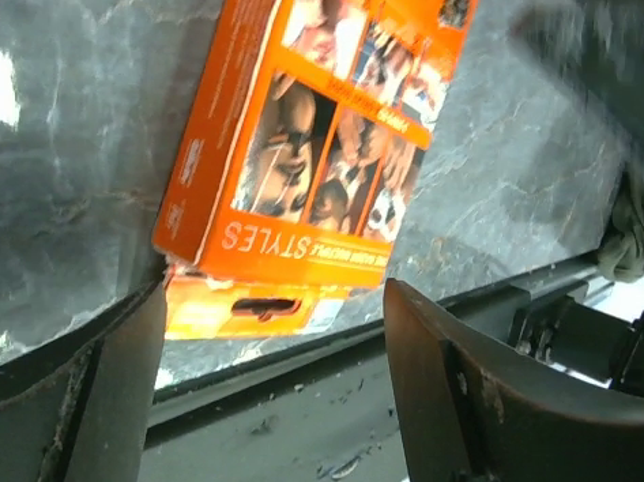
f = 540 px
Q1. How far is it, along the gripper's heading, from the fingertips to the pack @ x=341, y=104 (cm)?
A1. 5.5 cm

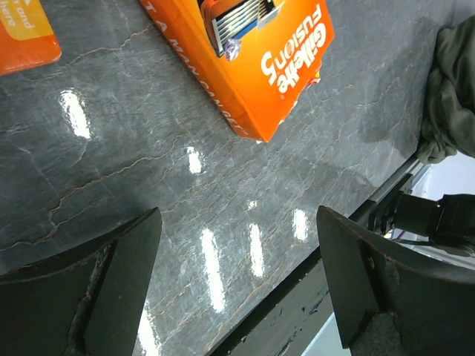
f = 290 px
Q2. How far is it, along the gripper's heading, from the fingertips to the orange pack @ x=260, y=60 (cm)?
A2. 7.0 cm

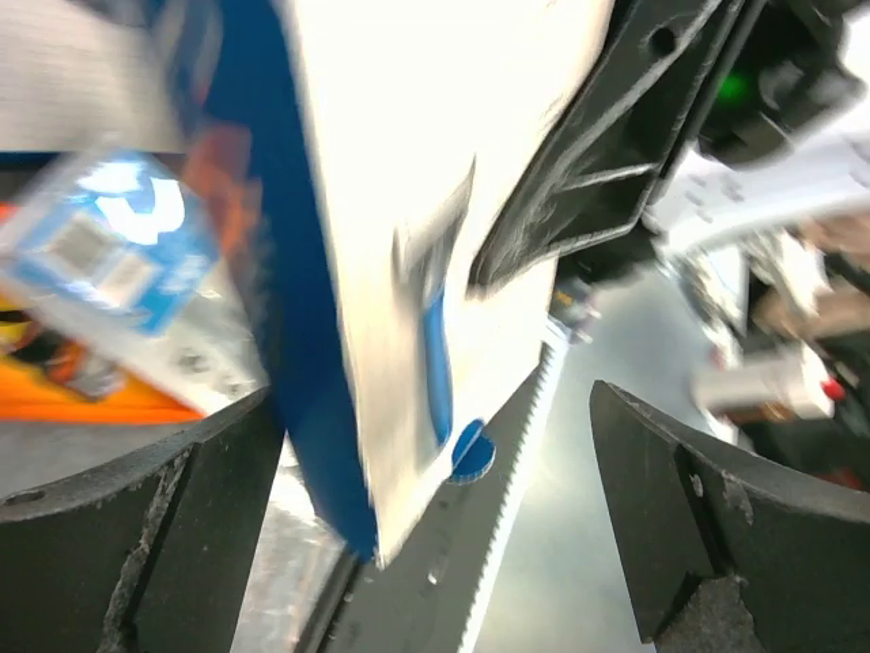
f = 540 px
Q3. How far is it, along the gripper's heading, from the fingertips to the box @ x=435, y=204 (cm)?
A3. 1.5 cm

